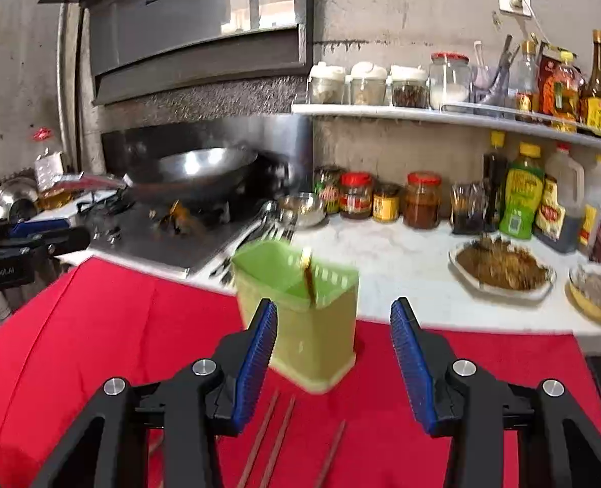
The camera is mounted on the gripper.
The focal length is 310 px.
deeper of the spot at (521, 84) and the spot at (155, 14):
The spot at (155, 14).
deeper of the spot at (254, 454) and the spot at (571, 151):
The spot at (571, 151).
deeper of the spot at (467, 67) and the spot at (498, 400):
The spot at (467, 67).
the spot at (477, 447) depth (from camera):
1.9in.
